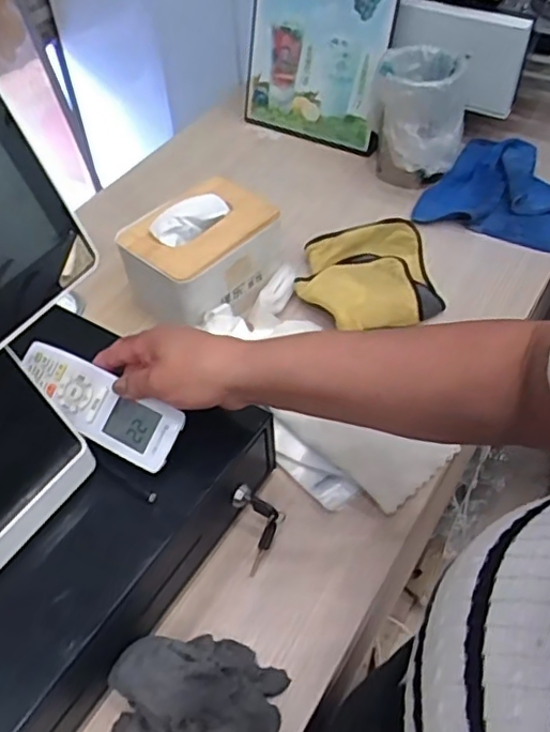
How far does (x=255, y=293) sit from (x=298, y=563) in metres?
0.328

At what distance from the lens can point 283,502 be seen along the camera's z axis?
1.949 feet

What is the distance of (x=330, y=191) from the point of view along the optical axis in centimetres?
92.5

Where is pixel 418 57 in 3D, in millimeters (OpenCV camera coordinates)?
(190, -406, 866)

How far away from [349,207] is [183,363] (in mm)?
518

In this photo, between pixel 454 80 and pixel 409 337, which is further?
pixel 454 80

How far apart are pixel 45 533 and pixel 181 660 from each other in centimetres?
13.9

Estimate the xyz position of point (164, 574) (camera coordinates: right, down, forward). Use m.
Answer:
(-0.087, 0.164, 0.505)

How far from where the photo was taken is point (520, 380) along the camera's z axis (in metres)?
0.429

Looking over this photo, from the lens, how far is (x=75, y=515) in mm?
487

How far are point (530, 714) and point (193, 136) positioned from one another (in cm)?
96.9

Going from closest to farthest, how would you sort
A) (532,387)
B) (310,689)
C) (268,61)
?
(532,387) < (310,689) < (268,61)

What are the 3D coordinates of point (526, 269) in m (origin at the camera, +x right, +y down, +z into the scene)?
(0.308, -0.118, 0.790)

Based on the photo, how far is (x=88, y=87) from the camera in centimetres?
215.8

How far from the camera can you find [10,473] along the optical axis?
0.463m

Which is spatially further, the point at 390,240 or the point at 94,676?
the point at 390,240

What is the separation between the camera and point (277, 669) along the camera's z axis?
49.7 cm

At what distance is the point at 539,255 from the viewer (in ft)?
2.624

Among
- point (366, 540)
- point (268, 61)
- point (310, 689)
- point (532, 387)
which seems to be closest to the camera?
point (532, 387)

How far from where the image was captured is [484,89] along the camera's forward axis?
870 mm

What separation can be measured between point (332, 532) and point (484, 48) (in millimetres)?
652

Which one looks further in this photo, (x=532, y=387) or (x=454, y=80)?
(x=454, y=80)

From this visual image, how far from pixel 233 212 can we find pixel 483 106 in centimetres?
41.9
